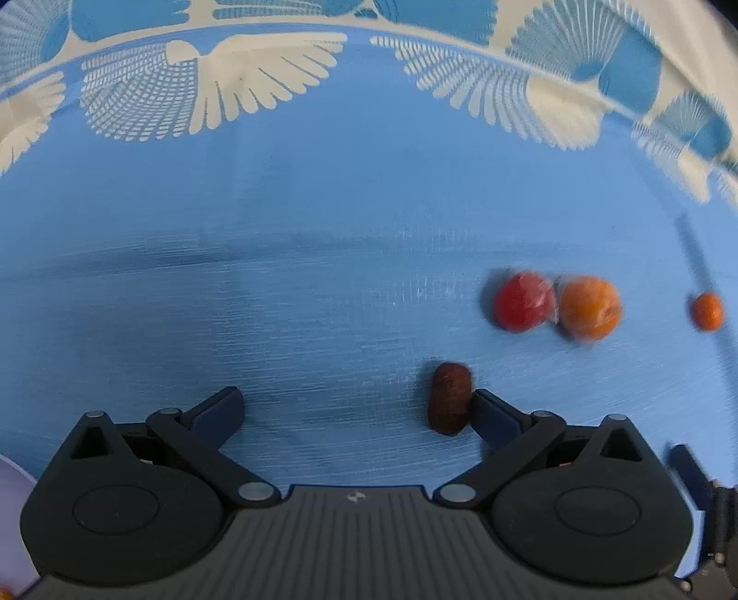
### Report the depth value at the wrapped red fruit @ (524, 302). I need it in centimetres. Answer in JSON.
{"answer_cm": 15.6}

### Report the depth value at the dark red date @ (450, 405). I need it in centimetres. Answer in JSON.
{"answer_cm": 14.0}

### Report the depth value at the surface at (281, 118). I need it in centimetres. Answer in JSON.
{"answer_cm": 20.7}

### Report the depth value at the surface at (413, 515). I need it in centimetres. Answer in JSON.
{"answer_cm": 5.4}

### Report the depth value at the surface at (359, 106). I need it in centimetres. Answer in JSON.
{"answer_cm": 21.8}

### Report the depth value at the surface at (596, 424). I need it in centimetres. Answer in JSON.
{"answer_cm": 15.3}

